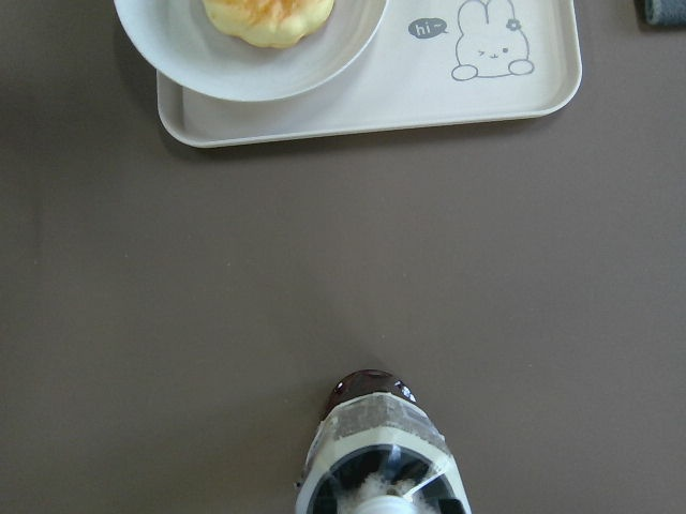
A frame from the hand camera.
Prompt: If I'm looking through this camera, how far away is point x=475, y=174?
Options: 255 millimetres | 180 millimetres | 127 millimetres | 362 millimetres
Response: 362 millimetres

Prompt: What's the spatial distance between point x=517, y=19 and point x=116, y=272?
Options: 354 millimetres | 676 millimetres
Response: 354 millimetres

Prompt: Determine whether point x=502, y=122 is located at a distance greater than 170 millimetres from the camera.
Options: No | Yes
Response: Yes

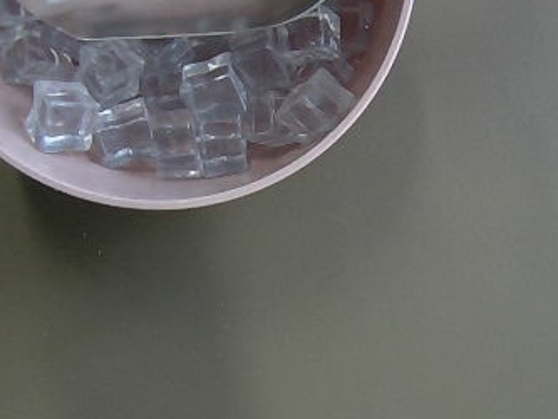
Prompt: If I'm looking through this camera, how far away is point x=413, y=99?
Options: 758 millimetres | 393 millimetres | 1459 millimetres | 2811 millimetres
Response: 393 millimetres

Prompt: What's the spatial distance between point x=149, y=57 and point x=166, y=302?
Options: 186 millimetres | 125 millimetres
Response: 125 millimetres

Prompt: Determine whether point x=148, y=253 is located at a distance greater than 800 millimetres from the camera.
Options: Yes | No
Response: No

